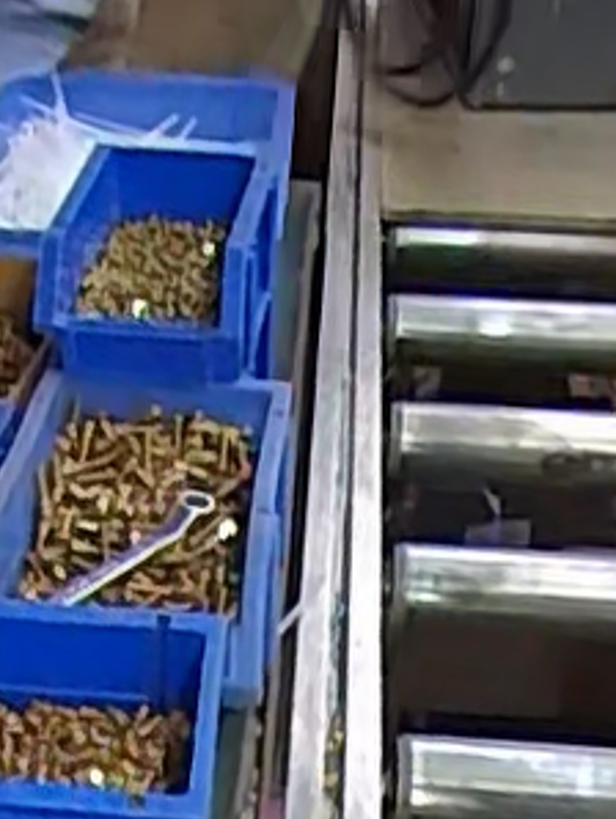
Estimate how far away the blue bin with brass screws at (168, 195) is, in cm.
79.5
